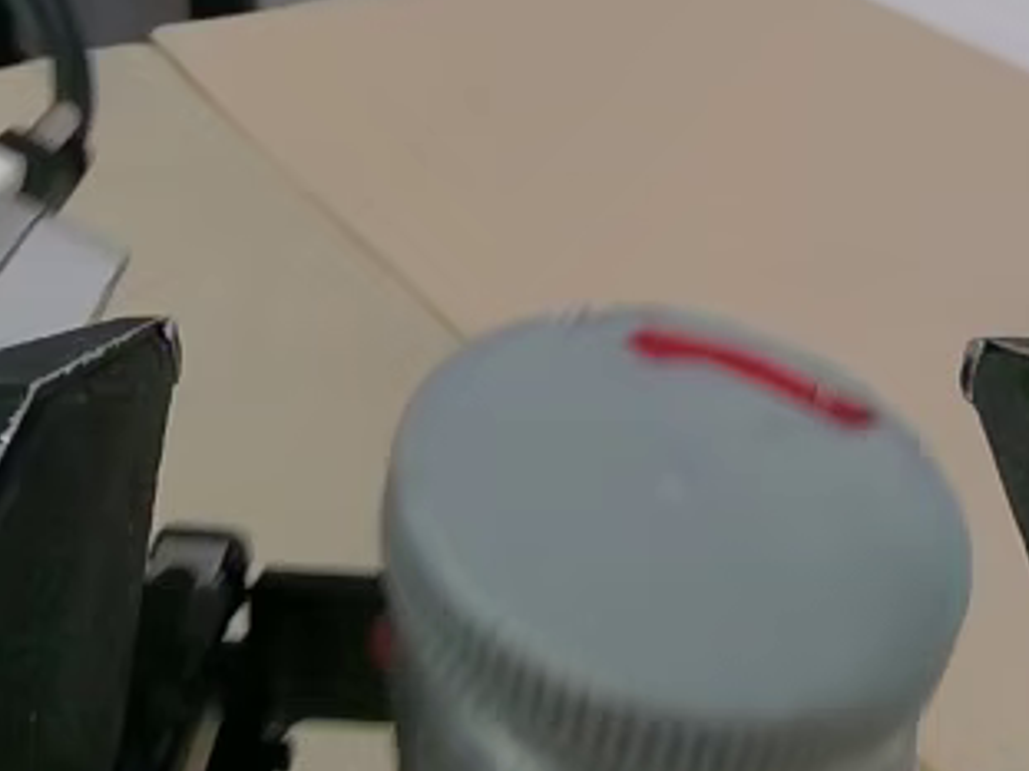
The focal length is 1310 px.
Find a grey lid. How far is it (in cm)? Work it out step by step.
Pixel: (676, 550)
Edges: (399, 442), (945, 661)
Size in the image = √((945 - 399)² + (661 - 442)²) = 588 px
Physical size ≈ 4.1 cm
Distance from the camera = focal length × physical size / size in the image = 1310 × 4.1 / 588 = 9.1 cm
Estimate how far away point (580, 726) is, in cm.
8.1
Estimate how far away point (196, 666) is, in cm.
14.9
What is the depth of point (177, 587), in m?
0.15
